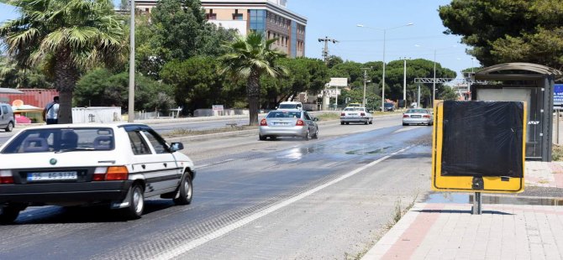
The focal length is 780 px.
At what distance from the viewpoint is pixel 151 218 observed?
10984 mm

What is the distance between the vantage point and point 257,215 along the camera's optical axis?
1122cm

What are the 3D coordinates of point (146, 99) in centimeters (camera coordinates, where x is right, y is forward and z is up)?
(-1239, 7200, 282)

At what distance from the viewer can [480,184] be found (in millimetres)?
10648

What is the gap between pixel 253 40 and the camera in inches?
1797

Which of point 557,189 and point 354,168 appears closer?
point 557,189

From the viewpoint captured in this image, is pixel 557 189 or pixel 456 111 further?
pixel 557 189

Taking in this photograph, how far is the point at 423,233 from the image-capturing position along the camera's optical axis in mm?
8977

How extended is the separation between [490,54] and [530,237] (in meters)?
27.8

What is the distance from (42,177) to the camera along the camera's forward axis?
1003 cm

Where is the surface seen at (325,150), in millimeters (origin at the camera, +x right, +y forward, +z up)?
(1533, 27234, -715)

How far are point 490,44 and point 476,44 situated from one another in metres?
3.59

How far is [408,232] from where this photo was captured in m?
9.01

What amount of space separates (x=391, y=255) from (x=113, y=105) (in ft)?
214

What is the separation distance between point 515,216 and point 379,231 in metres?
2.07

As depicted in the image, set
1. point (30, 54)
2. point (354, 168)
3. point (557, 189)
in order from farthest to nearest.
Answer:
point (30, 54), point (354, 168), point (557, 189)

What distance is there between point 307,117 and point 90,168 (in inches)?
1013

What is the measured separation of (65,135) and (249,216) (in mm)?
2779

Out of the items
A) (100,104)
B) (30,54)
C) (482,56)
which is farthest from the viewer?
(100,104)

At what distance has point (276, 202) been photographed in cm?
1284

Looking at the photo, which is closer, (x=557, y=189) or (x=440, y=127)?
(x=440, y=127)

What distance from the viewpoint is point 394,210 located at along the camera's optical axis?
38.4 feet

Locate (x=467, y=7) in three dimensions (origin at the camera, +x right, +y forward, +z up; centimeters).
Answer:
(858, 3612, 567)
